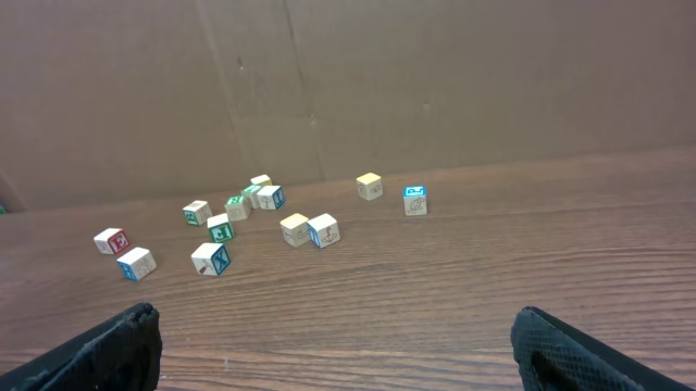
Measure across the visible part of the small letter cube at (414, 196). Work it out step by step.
True size ~ 3.9 cm
Edges: (414, 186), (416, 214)
Size in pixels = sqrt((416 - 414)**2 + (214 - 186)**2) = 28 px
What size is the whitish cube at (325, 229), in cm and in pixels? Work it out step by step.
True size ~ 3.6 cm
Edges: (310, 236), (337, 225)
Size in pixels = sqrt((337 - 310)**2 + (236 - 225)**2) = 29 px
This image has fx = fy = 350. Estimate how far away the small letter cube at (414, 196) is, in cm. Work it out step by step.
Distance = focal length * true size / size in pixels = 350 * 3.9 / 28 = 48.8 cm
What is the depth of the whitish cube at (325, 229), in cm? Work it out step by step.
Distance = focal length * true size / size in pixels = 350 * 3.6 / 29 = 43.4 cm
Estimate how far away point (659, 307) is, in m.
0.288
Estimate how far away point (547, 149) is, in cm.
57.5
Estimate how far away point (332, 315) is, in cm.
34.8
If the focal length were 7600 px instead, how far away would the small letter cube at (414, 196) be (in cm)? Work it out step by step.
Distance = focal length * true size / size in pixels = 7600 * 3.9 / 28 = 1058.6 cm
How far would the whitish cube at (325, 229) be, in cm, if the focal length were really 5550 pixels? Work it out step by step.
Distance = focal length * true size / size in pixels = 5550 * 3.6 / 29 = 689.0 cm
